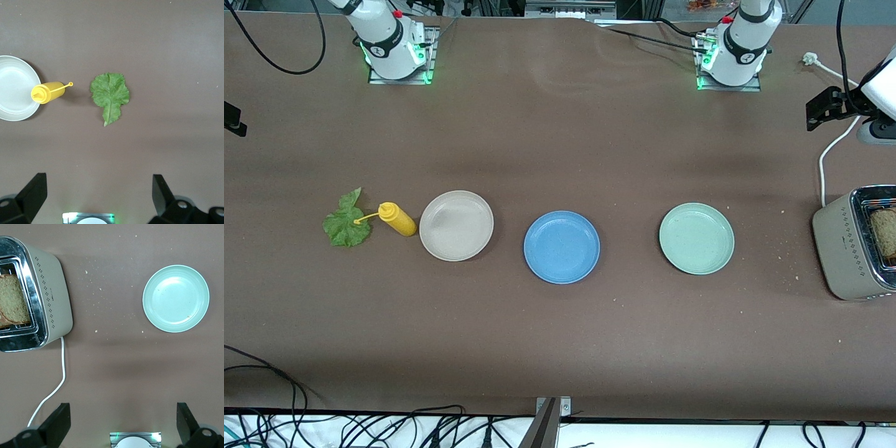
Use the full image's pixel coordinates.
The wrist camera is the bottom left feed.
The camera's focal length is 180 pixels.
Q1. the 3d offset from hand to the bread seen at (6, 301) in hand frame
Answer in cm. Tell me briefly.
A1. The fingertips need to go 25.9cm to the left, 12.0cm up and 21.9cm forward.

